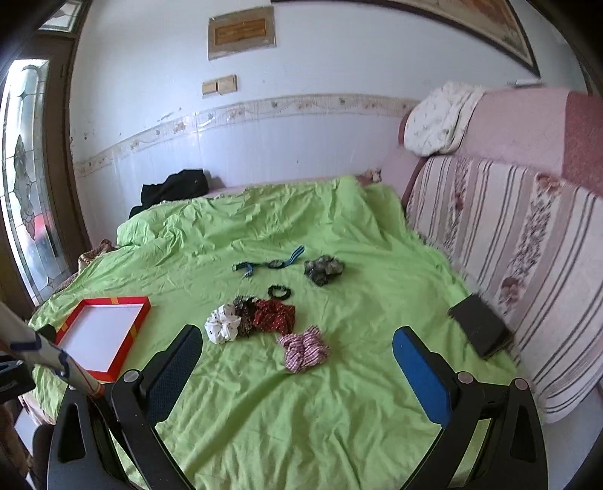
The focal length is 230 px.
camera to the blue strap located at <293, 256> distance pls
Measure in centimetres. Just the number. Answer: 64.8
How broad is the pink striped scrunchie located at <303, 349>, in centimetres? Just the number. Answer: 6.7
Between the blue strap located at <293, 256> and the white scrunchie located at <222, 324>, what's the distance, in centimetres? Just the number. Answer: 31.2
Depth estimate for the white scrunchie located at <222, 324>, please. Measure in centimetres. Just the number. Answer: 39.1
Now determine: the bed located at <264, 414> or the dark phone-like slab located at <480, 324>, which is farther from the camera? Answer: dark phone-like slab
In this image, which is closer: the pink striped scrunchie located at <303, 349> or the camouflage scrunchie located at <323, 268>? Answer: pink striped scrunchie
